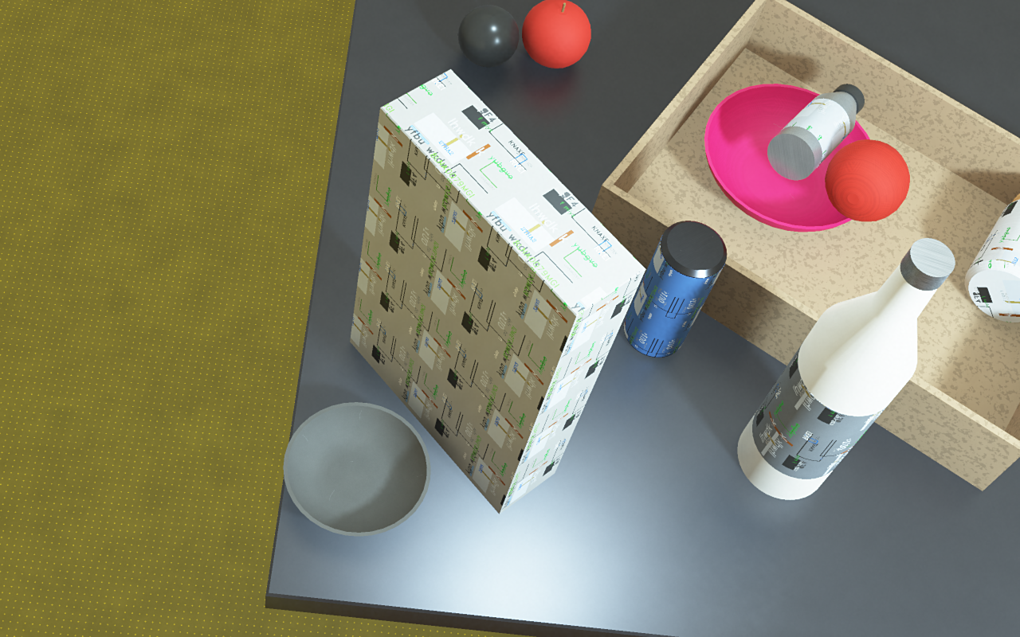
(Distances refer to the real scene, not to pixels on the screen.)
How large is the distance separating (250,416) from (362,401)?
104.4 centimetres

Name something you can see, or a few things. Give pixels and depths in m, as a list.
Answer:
- can (674, 288): 1.103 m

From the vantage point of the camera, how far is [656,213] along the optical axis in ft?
3.87

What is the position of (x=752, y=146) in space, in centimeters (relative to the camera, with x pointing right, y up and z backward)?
(22.7, 16.1, -132.4)

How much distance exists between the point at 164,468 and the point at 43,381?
231 mm

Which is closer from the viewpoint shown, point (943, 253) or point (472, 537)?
point (943, 253)

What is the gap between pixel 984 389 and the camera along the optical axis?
4.033 ft

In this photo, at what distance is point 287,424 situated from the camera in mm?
2138

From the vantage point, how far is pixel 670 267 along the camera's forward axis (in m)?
1.09

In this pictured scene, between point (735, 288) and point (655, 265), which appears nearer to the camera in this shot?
point (655, 265)

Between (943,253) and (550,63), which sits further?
(550,63)

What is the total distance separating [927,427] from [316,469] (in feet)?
1.63

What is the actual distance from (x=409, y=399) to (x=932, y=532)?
0.44m

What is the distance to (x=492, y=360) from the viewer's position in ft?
3.17

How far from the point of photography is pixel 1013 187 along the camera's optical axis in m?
1.32

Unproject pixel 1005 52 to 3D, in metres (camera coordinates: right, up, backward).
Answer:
(0.508, 0.272, -1.453)

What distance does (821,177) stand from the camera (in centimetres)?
131.7

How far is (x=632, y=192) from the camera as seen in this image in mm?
1278
